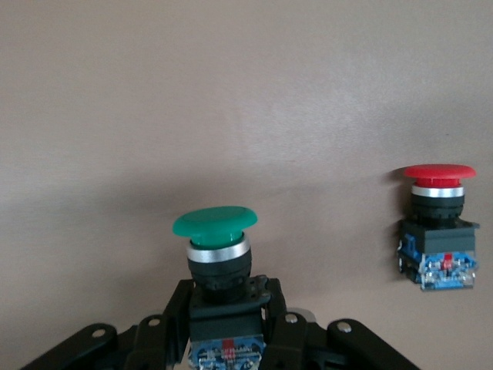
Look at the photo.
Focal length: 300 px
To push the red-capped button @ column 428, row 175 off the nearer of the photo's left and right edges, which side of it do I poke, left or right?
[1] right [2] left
2
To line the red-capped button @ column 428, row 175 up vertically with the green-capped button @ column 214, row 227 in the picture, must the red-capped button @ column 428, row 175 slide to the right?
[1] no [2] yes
1
